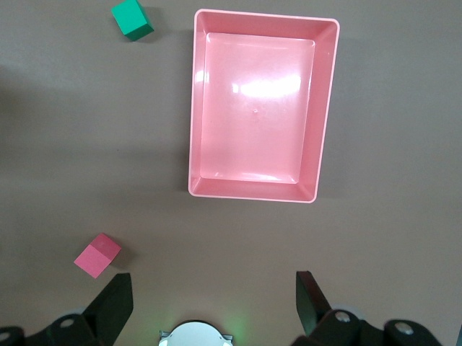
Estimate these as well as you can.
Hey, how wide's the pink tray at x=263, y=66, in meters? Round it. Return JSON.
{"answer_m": 0.24}

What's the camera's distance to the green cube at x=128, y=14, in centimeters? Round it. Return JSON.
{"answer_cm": 49}

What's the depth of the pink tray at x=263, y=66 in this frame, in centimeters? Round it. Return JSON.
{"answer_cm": 56}

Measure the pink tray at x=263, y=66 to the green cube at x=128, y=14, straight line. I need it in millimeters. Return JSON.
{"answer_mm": 266}

